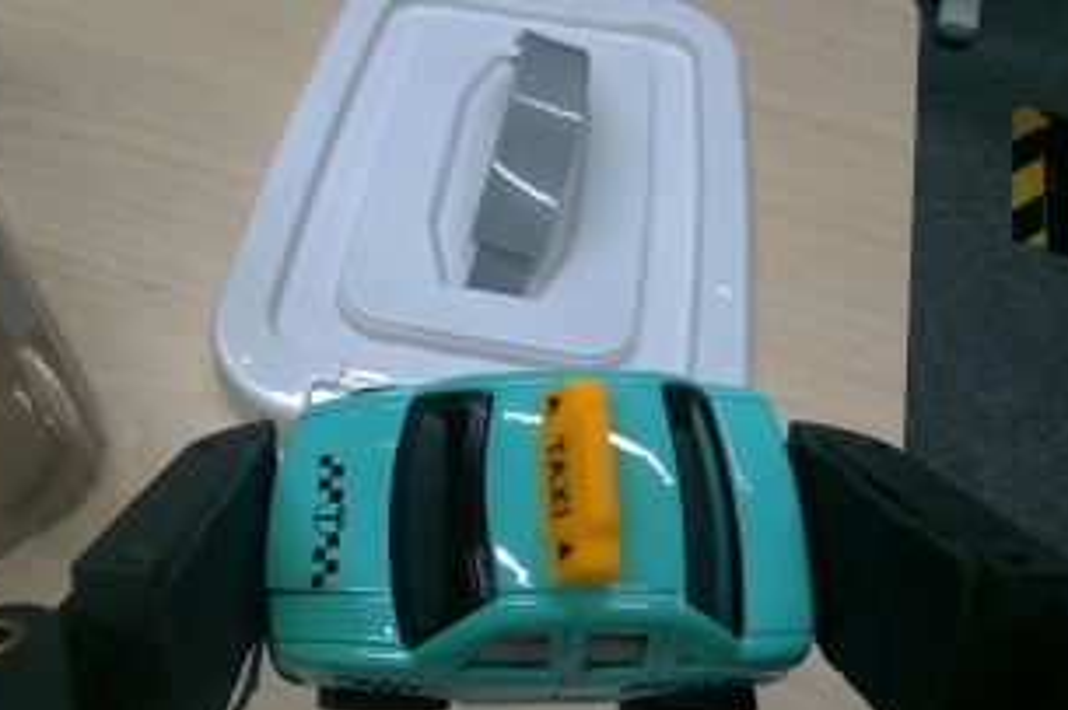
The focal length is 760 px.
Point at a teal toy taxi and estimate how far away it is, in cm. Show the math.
Location: (537, 533)
Opposite edges: (267, 536), (803, 536)
Span in pixels = 803 − 267 = 536 px
Actual span ≈ 5.9 cm
Distance from the camera = focal length × actual span ÷ span in pixels = 760 × 5.9 ÷ 536 = 8.4 cm
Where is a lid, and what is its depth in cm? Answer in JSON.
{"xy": [512, 194], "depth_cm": 23.9}
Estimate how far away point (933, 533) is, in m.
0.069
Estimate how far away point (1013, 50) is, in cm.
138.3
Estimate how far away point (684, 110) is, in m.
0.306
